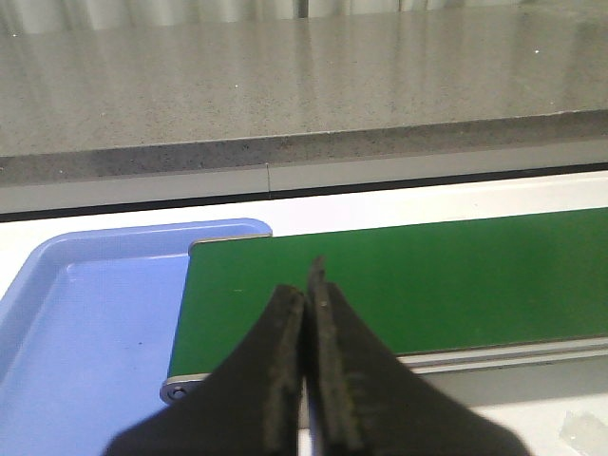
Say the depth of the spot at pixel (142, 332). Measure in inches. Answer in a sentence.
The depth is 17.4 inches.
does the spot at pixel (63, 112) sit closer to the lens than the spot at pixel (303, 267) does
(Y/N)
N
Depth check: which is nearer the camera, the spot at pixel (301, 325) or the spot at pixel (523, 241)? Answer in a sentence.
It looks like the spot at pixel (301, 325) is nearer.
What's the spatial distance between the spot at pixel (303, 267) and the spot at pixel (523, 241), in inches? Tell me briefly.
Straight line: 7.9 inches.
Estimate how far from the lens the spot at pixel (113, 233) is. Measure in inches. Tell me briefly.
Roughly 20.8 inches.
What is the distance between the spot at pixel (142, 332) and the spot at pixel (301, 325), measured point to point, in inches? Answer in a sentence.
They're about 15.0 inches apart.
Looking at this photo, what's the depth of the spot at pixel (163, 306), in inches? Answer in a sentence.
The camera is 18.5 inches from the spot at pixel (163, 306).
